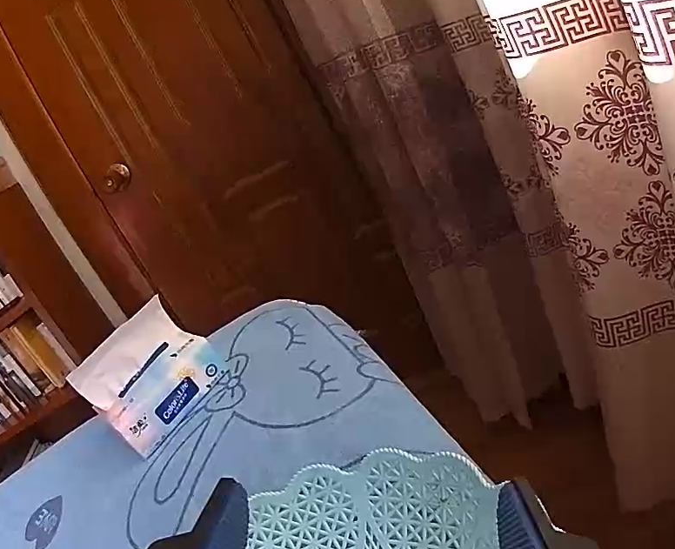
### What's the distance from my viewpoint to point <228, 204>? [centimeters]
137.7 cm

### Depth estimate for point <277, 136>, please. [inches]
52.3 in

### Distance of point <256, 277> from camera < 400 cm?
yes

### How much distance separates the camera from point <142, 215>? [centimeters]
135.8 cm

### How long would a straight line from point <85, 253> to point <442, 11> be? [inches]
43.3 in

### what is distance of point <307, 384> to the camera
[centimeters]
44.2 cm

